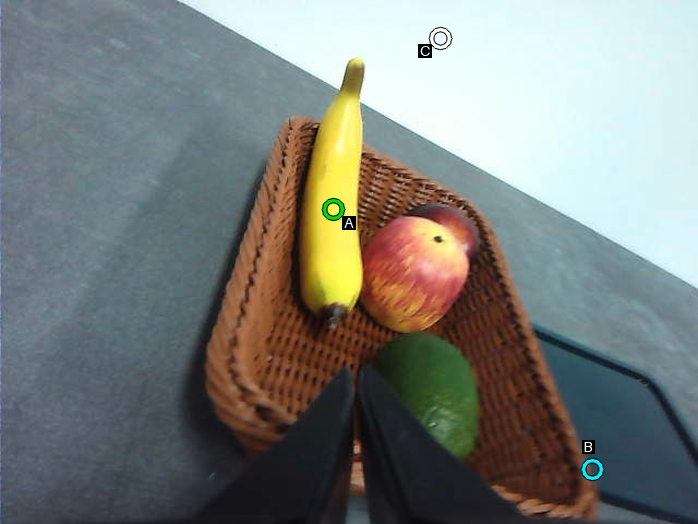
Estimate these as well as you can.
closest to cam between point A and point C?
point A
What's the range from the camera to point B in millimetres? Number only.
353
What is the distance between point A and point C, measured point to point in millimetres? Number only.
429
